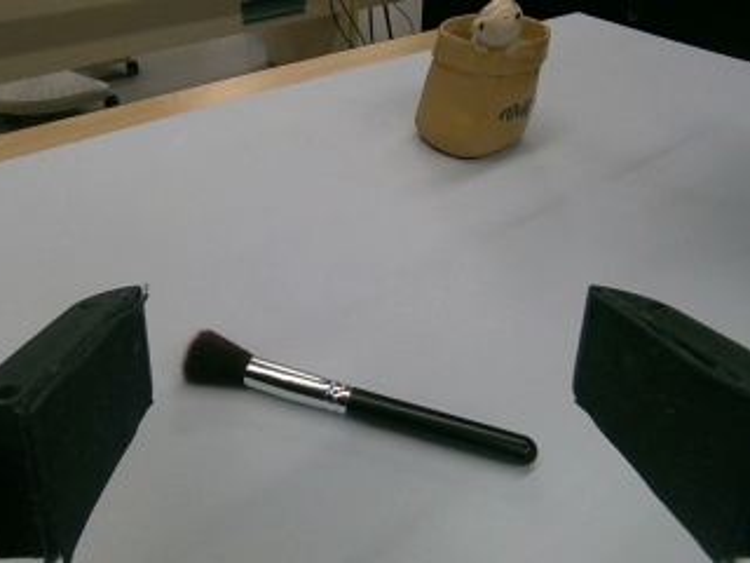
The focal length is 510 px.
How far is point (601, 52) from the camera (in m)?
0.52
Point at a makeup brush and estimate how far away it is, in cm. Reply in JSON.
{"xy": [221, 364], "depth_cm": 21.9}
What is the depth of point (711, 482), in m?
0.07
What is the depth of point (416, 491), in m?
0.19
